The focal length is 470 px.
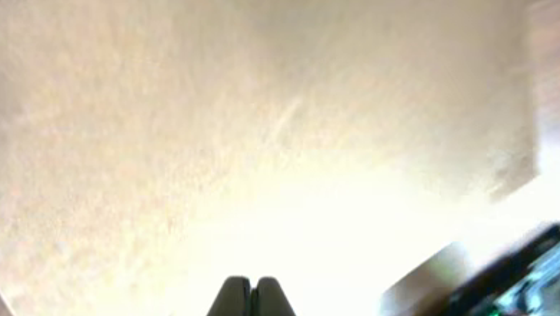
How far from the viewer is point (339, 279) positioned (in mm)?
164

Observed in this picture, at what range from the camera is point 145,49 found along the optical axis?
11.2cm

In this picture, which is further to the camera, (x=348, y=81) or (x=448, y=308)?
(x=448, y=308)

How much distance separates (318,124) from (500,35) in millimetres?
86

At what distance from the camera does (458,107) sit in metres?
0.176

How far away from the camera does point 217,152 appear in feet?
0.438

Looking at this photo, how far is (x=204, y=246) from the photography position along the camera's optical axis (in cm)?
13.9

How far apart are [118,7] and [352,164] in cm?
8.8

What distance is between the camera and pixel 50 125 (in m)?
0.108

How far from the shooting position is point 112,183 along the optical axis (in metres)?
0.121

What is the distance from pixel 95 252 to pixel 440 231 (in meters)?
0.129

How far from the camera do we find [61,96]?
0.106 meters

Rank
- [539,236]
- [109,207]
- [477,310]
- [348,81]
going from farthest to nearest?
[539,236], [477,310], [348,81], [109,207]

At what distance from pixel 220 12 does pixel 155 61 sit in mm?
21

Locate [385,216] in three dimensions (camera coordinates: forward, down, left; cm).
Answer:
(16.9, 2.0, -3.7)

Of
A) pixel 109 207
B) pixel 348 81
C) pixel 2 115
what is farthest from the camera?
pixel 348 81

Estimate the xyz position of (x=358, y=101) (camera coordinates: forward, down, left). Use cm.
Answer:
(15.1, -1.8, -2.5)

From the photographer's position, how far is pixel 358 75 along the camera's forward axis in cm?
14.8

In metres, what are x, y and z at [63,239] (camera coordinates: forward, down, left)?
(0.119, 0.021, 0.056)

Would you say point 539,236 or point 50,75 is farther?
point 539,236

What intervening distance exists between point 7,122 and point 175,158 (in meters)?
0.042

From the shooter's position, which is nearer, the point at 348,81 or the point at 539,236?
the point at 348,81
